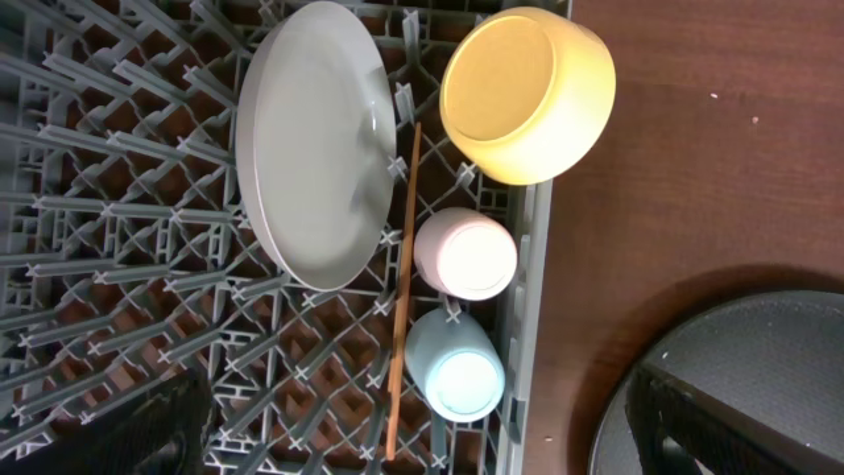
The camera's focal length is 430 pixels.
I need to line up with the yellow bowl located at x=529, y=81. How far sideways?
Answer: Roughly 6.4cm right.
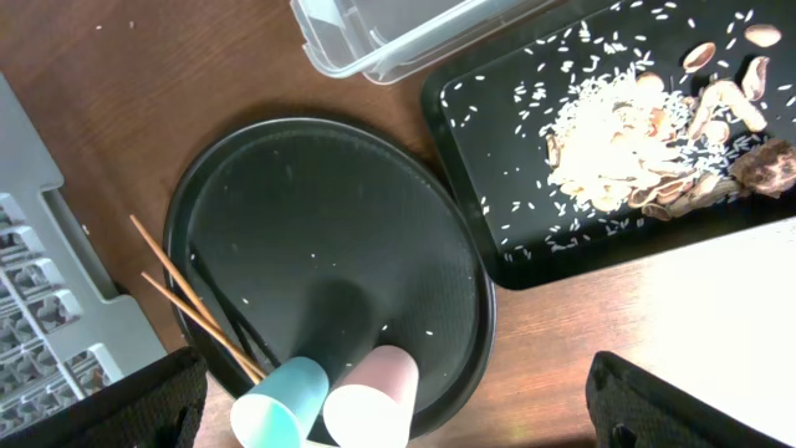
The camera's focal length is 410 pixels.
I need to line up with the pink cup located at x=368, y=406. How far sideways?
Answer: Roughly 2.2cm left.
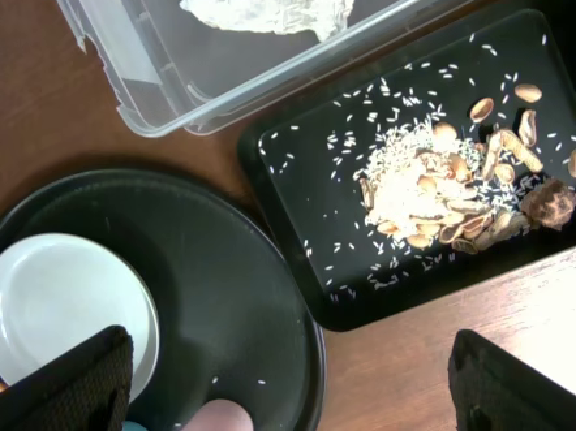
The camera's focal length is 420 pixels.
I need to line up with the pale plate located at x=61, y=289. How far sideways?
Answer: Roughly 22.4cm left.
